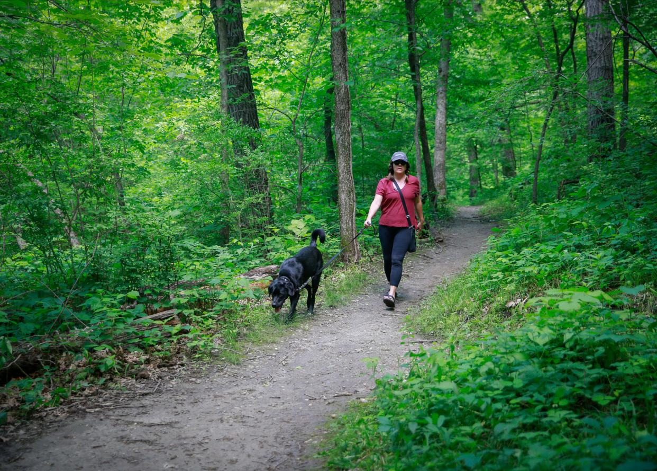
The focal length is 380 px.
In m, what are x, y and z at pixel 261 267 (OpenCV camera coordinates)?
(-1.28, 0.62, 7.33)

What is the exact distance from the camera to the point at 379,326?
18.0ft

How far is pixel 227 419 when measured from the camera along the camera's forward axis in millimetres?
3344

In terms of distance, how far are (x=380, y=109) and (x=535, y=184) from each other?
20.5ft

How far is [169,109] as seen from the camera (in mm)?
12391

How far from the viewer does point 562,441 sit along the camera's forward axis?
1915 millimetres

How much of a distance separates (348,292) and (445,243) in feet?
15.3

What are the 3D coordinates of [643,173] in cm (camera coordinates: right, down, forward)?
(491, -96, 596)

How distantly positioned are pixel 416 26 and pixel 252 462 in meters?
11.4

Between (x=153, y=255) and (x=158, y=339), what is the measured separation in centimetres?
146

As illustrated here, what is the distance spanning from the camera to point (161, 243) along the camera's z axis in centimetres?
549

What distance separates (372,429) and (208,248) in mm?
4806

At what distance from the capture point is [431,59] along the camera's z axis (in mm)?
11852

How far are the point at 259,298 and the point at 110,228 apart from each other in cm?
243

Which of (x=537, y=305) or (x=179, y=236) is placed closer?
(x=537, y=305)

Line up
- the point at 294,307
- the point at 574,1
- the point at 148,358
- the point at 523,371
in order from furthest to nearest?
the point at 574,1 → the point at 294,307 → the point at 148,358 → the point at 523,371

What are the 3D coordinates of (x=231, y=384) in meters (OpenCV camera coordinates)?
(-1.03, 1.59, 4.07)

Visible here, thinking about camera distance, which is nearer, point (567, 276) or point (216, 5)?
point (567, 276)

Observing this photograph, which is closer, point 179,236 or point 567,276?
point 567,276

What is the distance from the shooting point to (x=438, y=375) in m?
2.84

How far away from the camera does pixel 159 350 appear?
4.46m

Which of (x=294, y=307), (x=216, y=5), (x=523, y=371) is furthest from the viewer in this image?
(x=216, y=5)

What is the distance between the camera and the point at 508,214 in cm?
1287
